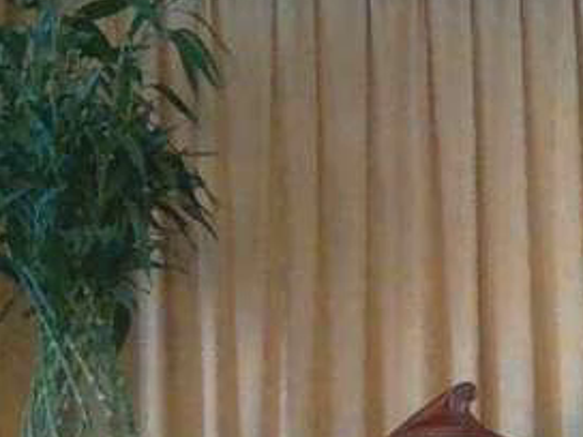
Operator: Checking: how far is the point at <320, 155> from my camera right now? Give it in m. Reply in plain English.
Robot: The image puts the point at <320, 155> at a depth of 2.90m.
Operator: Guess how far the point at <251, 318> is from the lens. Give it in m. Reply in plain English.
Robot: In this image, the depth of the point at <251, 318> is roughly 2.87m.
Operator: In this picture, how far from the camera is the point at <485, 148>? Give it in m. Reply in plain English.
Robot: The point at <485, 148> has a depth from the camera of 2.80m.
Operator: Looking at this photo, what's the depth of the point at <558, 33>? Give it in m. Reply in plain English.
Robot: From the lens, the point at <558, 33> is about 2.82m away.
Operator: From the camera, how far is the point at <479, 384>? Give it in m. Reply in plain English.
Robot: Along the camera's viewing axis, the point at <479, 384> is 2.68m out.
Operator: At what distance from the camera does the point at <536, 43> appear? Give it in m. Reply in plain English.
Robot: The camera sees the point at <536, 43> at a depth of 2.83m.
